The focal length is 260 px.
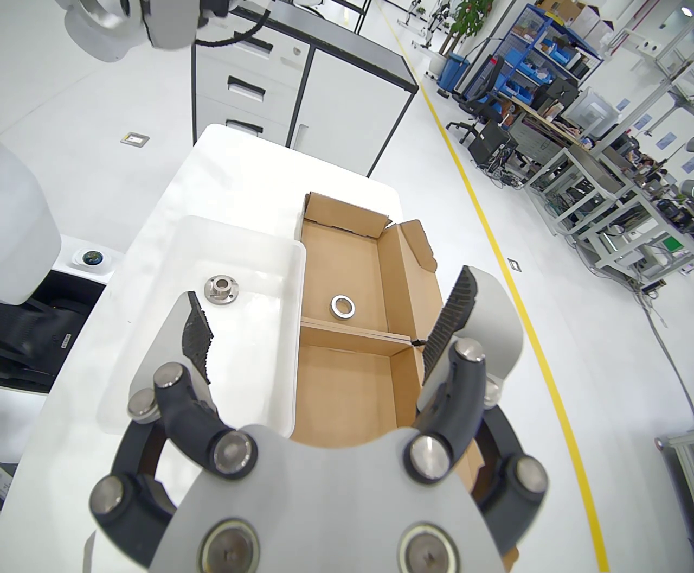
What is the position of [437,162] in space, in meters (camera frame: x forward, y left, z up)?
(2.897, -1.175, 1.293)

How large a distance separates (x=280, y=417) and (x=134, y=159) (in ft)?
5.705

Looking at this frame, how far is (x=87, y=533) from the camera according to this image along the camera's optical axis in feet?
0.810

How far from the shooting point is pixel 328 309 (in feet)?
1.672

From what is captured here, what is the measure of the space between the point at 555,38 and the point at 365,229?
237.37 inches

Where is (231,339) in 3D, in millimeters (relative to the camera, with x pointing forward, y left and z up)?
(416, 163, -99)

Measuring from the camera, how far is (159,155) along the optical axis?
1516 mm

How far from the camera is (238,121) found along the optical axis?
1.021 m

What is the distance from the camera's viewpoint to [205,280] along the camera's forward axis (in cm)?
45.4

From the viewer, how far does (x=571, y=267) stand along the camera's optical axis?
2.649 m

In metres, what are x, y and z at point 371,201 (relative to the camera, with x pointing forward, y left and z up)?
(0.771, -0.111, 0.222)

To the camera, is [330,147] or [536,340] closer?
[330,147]

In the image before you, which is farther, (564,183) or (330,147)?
(564,183)

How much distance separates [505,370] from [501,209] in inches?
132.41

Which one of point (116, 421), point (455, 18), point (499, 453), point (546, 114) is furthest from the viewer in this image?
point (455, 18)

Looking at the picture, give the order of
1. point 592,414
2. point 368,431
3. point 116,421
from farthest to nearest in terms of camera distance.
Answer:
point 592,414, point 368,431, point 116,421

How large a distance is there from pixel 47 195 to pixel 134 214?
372 millimetres

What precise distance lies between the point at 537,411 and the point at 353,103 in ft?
6.149

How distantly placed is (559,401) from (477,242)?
129.8 centimetres

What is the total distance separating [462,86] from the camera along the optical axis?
489.9cm

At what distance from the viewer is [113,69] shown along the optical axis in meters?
1.842

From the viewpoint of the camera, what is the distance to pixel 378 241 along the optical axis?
2.197 ft

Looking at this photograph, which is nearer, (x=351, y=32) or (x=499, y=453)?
(x=499, y=453)
